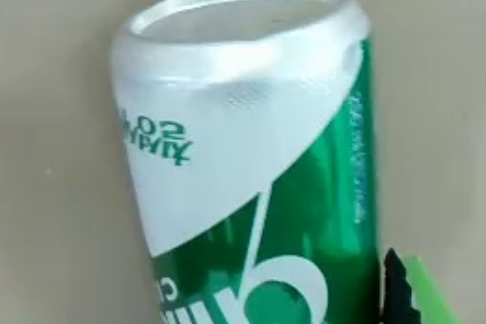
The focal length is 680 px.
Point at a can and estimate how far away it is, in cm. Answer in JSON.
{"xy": [241, 81], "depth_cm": 10.9}
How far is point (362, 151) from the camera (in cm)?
12.1
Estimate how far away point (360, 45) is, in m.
0.115
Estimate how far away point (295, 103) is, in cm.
11.0
